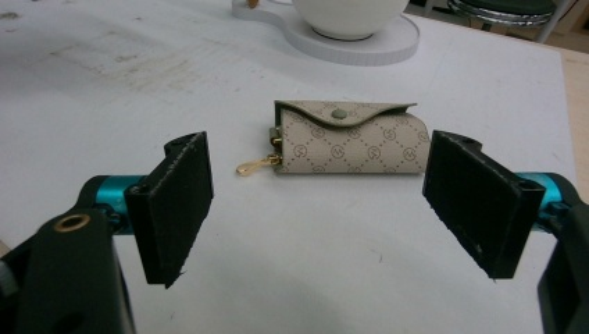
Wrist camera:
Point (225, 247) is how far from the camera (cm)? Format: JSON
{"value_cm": 16.6}

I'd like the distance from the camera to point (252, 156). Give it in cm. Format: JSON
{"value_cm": 21.8}

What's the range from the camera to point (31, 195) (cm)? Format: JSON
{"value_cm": 18.4}

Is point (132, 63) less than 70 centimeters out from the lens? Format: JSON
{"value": true}

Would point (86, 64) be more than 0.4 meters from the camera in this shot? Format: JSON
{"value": false}

